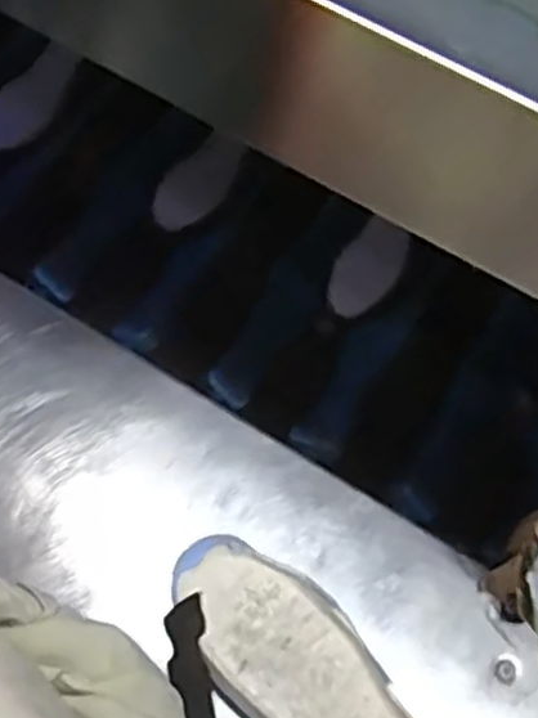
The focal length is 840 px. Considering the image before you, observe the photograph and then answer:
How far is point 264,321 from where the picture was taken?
0.810m

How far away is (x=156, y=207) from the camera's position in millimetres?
823

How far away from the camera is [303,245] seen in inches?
32.62

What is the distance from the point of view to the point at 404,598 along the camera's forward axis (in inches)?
25.99

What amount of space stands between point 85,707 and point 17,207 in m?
0.546

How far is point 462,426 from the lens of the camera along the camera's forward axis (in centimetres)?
80.0

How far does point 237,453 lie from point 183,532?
7.8 centimetres

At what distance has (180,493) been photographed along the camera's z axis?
67.1 centimetres

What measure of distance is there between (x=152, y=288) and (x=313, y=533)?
28.6 centimetres

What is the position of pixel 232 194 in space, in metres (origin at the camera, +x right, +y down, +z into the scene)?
(-0.038, -0.161, 0.837)

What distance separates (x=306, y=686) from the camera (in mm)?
608

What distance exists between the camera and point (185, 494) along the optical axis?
67.1 centimetres

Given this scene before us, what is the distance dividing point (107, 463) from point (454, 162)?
0.385 meters

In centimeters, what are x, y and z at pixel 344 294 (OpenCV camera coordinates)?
(7.0, -6.2, 82.3)

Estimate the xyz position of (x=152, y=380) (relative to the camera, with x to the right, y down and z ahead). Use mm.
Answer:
(-100, 19, 710)

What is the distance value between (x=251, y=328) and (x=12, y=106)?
0.334 m

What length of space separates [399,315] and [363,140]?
0.171m

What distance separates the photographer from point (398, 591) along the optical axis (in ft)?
2.171
